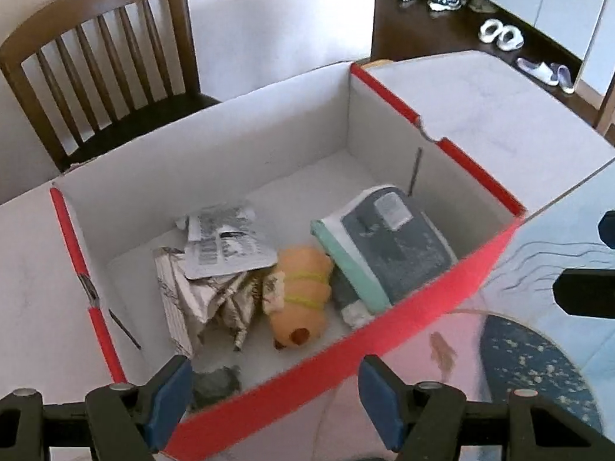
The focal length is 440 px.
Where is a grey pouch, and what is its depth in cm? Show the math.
Location: (398, 244)
Edge pixels: (342, 273), (423, 214)
Apparent size = √((423 - 342)² + (273 - 214)²) = 100 px
True size ≈ 7.6 cm
Distance = focal length × true size / apparent size = 440 × 7.6 / 100 = 33.4 cm
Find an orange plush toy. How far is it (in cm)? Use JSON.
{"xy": [301, 303], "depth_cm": 30.4}
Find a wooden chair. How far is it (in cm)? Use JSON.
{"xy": [104, 56], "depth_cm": 90.6}
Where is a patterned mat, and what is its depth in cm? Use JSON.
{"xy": [530, 358], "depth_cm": 30.9}
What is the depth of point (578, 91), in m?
1.70
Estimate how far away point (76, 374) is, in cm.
32.5
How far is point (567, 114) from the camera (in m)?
0.48
